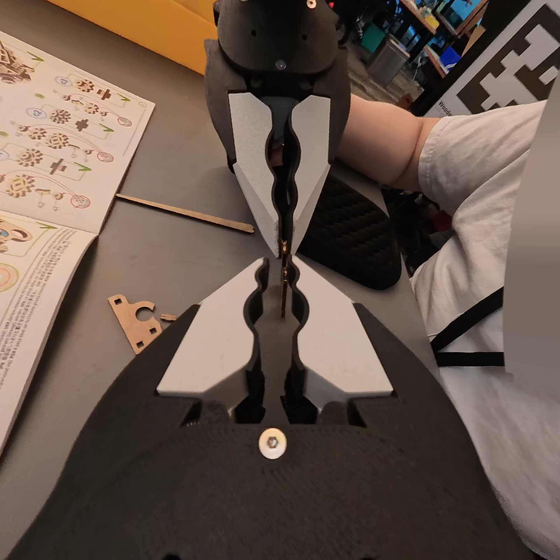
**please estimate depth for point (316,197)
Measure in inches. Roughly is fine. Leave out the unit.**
6

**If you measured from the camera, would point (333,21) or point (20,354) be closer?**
point (20,354)

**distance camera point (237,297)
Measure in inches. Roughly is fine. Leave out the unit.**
4

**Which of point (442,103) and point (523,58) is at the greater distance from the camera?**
point (442,103)

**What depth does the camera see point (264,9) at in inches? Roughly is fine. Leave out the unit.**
5

